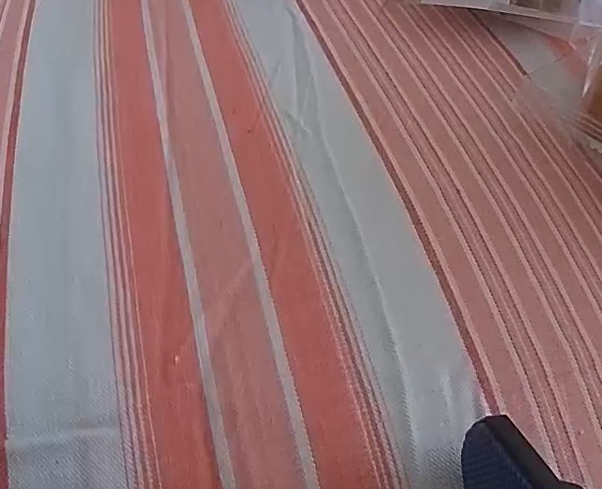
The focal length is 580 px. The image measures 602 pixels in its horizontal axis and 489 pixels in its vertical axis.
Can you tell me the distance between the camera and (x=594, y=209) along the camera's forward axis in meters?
0.174

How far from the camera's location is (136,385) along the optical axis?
11.8 centimetres

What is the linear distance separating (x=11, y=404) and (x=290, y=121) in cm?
11.5

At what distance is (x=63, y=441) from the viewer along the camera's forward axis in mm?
107

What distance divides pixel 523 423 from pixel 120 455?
0.092m

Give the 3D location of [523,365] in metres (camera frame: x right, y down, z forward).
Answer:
(0.056, 0.030, 0.135)

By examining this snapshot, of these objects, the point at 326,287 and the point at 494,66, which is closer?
the point at 326,287

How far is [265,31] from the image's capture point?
207 mm

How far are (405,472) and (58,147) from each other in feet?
0.421

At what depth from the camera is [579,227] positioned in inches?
6.62

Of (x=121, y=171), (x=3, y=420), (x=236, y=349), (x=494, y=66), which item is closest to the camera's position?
(x=3, y=420)

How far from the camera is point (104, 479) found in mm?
104

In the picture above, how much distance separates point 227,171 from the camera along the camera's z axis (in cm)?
16.0

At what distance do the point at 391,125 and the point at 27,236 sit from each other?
115 mm

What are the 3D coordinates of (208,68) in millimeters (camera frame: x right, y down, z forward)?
(-30, -60, 188)

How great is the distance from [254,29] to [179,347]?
0.134 metres

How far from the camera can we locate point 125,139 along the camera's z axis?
162 mm

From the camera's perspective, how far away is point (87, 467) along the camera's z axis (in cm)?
10.5

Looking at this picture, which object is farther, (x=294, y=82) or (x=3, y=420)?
(x=294, y=82)

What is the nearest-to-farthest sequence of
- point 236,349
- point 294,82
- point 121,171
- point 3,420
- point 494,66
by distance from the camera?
1. point 3,420
2. point 236,349
3. point 121,171
4. point 294,82
5. point 494,66

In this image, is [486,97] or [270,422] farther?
[486,97]

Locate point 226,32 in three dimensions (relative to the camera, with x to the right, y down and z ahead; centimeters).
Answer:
(-2.6, -7.9, 20.3)
